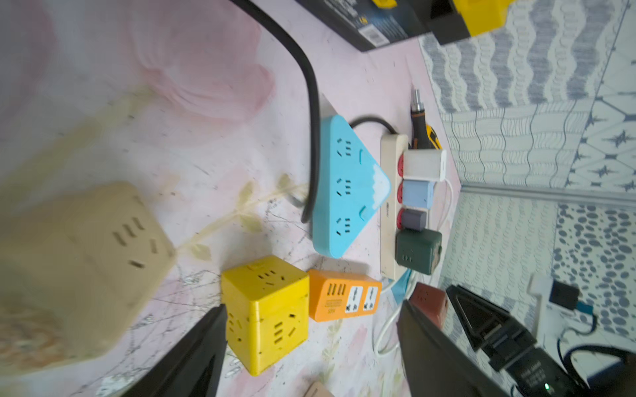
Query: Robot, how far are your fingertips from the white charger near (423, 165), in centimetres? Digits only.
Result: 33
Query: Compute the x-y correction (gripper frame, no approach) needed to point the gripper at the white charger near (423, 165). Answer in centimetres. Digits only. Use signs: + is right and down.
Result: 18, 4
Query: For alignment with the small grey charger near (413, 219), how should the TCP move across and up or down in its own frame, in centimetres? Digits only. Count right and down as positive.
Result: 17, 12
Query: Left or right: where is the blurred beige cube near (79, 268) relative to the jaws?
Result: left
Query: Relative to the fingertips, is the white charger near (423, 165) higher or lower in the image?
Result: higher
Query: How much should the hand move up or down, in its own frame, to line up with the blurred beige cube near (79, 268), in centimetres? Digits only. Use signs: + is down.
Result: -2
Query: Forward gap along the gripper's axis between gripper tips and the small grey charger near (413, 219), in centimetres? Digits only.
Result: 26
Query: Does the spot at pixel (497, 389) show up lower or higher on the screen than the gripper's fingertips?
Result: lower
